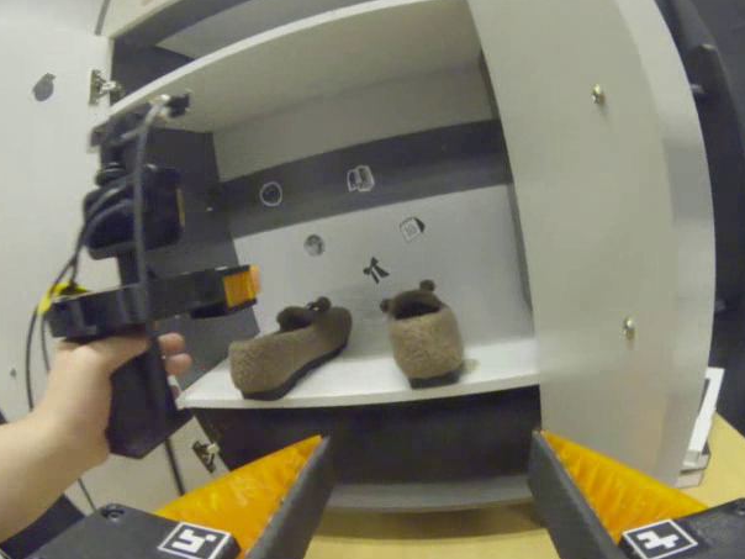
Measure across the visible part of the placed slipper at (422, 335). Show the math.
Real size ≈ 6.7 cm
Opposite edges: (392, 343), (457, 326)
Size in pixels = √((457 − 392)² + (343 − 326)²) = 67 px
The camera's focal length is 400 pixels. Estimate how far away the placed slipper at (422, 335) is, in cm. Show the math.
Depth = focal length × real size / size in pixels = 400 × 6.7 / 67 = 40.0 cm
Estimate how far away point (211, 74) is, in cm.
36.9
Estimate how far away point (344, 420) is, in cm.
68.6
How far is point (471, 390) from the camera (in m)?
0.398
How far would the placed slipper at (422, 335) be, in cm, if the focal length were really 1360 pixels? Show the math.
Depth = focal length × real size / size in pixels = 1360 × 6.7 / 67 = 136.0 cm
